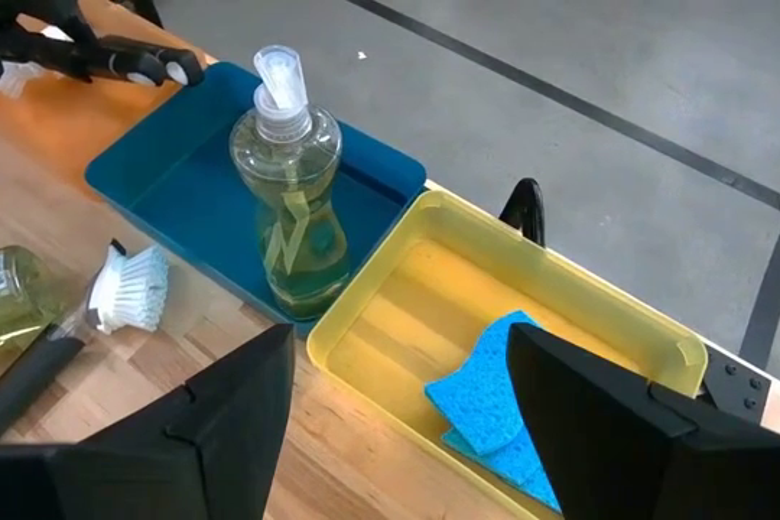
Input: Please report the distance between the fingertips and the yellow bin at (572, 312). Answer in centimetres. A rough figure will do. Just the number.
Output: 35
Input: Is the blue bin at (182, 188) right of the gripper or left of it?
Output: left
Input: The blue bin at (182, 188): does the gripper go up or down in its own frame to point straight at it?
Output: down
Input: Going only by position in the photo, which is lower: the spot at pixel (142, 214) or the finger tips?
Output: the finger tips
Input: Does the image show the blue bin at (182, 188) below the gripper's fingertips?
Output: no
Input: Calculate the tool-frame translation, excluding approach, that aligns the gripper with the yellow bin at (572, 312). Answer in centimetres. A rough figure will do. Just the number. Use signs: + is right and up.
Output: (17, -13)
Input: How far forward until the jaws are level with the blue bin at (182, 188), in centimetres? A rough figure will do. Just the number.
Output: 38
